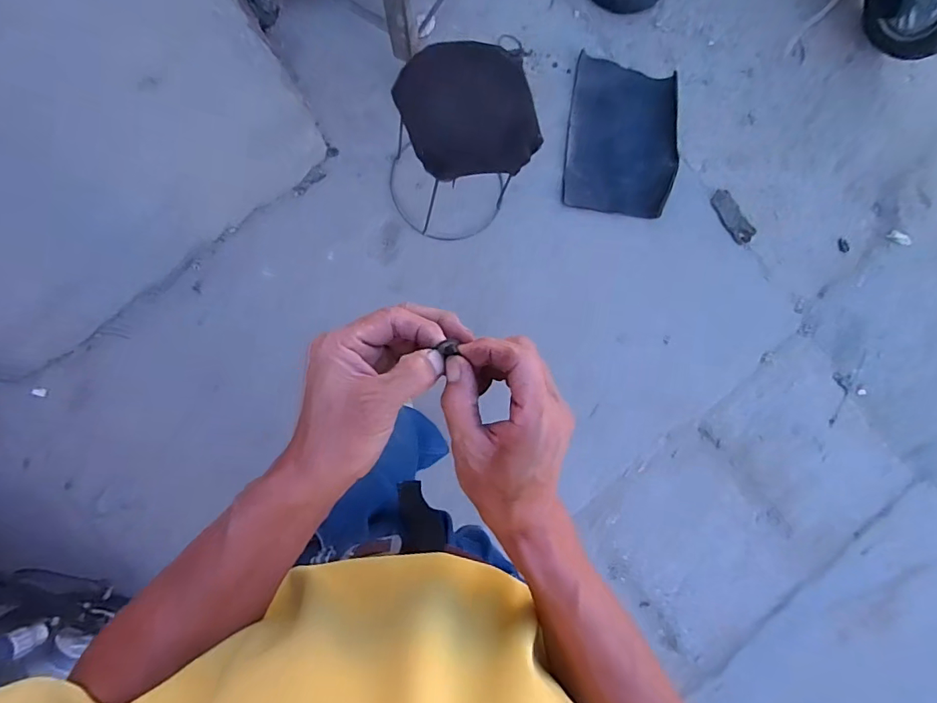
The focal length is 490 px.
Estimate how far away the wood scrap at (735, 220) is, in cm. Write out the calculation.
Edges: (714, 192), (749, 242)
True size ≈ 19.5 cm
Apparent size = √((749 − 714)² + (242 − 192)²) = 61 px
Depth = focal length × true size / apparent size = 490 × 19.5 / 61 = 156.6 cm
